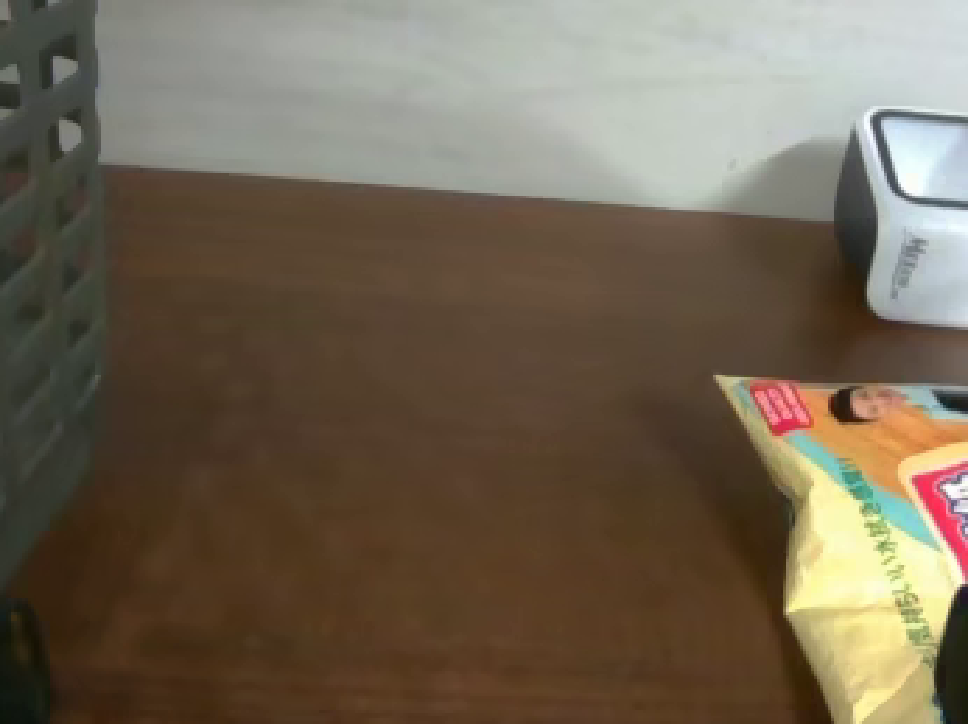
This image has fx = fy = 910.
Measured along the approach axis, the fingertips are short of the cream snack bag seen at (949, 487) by 18.5 centimetres.
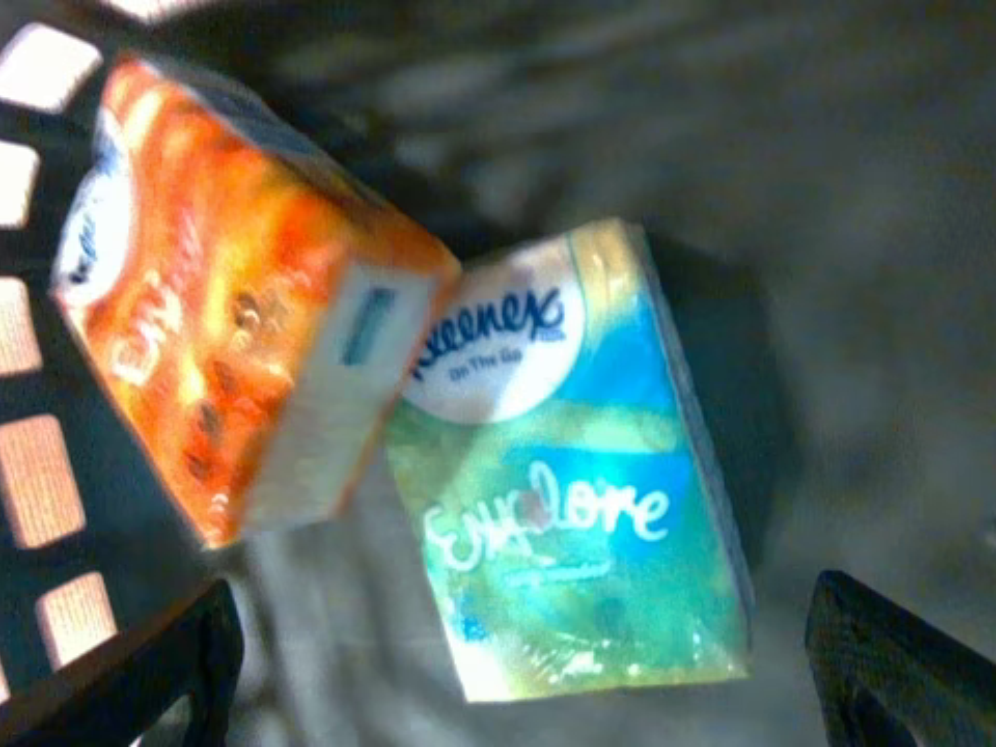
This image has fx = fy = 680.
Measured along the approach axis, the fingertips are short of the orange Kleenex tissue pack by 1.5 centimetres.
